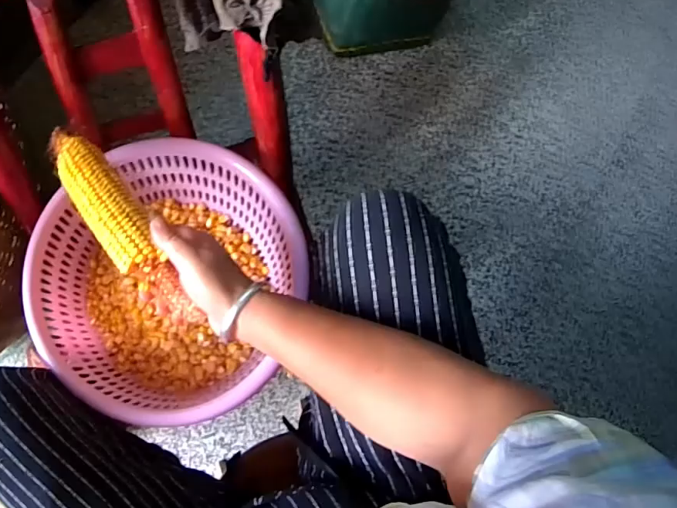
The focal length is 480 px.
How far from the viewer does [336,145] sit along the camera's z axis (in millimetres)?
871

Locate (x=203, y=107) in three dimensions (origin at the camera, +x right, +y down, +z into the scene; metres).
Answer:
(-0.255, -0.273, 0.840)

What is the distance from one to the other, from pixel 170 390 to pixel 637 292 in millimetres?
960

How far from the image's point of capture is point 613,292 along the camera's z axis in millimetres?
904

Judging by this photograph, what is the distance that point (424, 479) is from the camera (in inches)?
14.42

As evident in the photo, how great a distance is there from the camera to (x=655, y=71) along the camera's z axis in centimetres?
108.8

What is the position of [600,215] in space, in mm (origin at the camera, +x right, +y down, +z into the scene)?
(577, -63, 933)

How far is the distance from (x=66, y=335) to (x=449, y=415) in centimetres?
38.8

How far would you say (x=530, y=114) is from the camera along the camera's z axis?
95.7cm

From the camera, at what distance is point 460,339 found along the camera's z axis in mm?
376

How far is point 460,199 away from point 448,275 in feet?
1.79

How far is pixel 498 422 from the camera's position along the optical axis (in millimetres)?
284

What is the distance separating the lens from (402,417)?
316mm

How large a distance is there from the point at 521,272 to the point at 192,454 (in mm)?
678

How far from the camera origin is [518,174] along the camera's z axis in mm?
918

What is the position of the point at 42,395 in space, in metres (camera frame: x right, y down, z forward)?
(-0.255, 0.137, 0.351)
